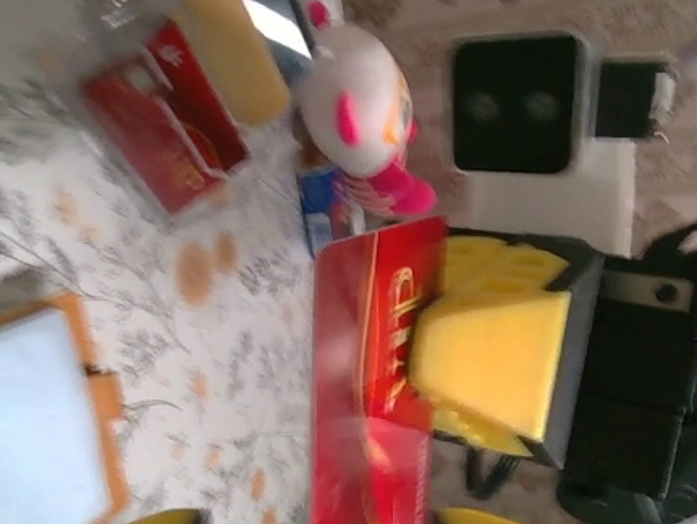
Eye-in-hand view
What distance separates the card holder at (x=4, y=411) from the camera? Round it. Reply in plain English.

The card holder at (x=4, y=411) has a depth from the camera of 21 centimetres.

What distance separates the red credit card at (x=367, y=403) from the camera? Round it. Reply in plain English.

The red credit card at (x=367, y=403) has a depth from the camera of 12 centimetres.

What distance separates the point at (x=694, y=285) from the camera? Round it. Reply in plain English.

The point at (x=694, y=285) has a depth from the camera of 19 centimetres.

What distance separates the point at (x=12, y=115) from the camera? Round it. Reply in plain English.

The point at (x=12, y=115) has a depth from the camera of 25 centimetres.

